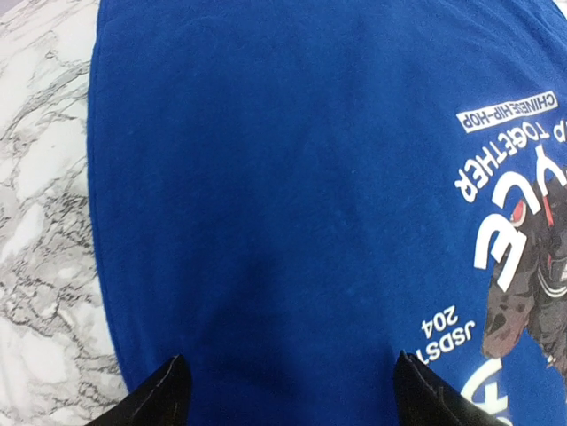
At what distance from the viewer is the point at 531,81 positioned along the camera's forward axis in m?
0.14

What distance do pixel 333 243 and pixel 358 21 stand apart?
13.2 centimetres

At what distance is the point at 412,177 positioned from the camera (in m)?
0.12

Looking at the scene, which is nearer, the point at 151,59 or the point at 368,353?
the point at 368,353

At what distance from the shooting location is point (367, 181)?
120mm

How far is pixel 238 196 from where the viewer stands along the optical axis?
4.61 inches

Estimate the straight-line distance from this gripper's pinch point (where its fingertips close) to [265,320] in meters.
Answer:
0.02

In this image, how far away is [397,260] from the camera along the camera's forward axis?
11.2cm

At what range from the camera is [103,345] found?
10.1 cm

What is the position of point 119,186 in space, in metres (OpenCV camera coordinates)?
(-0.075, -0.014, 0.117)

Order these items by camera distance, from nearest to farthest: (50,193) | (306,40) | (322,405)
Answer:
(322,405)
(50,193)
(306,40)

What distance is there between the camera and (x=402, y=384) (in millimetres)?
84

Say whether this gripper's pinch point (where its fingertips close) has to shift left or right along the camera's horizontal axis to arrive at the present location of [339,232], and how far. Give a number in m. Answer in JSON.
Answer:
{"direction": "right", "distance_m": 0.019}

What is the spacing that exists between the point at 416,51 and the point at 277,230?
13.0 cm

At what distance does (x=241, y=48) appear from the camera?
0.14m

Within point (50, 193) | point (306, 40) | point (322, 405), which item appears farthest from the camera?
point (306, 40)

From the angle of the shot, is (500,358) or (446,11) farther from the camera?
(446,11)

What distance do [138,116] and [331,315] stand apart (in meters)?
0.12

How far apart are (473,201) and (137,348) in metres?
0.16

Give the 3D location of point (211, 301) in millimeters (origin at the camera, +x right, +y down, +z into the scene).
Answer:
(-29, 31, 107)

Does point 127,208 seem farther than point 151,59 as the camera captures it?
No

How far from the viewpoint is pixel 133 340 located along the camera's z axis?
10.2 centimetres

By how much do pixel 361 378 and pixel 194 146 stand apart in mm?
116

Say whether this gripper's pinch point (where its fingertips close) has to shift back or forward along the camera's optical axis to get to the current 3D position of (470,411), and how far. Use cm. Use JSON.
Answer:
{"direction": "back", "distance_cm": 4.0}

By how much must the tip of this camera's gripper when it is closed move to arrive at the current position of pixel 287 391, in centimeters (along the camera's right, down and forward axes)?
(-0.1, 1.1, 0.6)

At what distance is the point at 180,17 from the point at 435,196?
17.5 centimetres

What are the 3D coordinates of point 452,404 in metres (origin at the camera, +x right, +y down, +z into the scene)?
(0.041, 0.046, 0.057)
